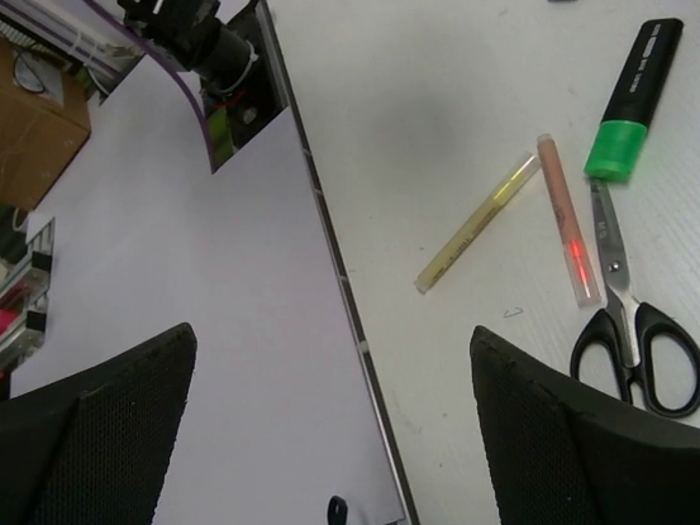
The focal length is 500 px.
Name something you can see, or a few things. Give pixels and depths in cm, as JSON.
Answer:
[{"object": "green-capped highlighter", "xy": [629, 98], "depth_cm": 29.9}]

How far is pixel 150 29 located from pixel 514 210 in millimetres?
377

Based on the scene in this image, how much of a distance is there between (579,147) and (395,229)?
0.141 meters

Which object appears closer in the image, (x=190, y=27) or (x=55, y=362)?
(x=190, y=27)

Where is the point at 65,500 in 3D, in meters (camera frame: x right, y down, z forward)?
(-0.048, 0.040, 0.081)

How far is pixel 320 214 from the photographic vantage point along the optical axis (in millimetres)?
447

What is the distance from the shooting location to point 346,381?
1.226ft

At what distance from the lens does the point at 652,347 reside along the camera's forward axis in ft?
0.858

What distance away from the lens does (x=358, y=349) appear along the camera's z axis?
37.6 centimetres

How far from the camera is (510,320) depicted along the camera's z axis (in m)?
0.313

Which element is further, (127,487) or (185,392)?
(185,392)

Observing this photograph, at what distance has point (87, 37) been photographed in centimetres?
79.4

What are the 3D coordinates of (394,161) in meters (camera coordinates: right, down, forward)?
(0.037, -0.084, 0.416)

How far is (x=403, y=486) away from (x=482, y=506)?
5.5 cm

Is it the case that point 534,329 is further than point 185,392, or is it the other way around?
point 534,329

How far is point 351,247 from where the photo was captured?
1.359ft

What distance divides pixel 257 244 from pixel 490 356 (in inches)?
15.09

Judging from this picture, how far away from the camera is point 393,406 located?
13.55 inches
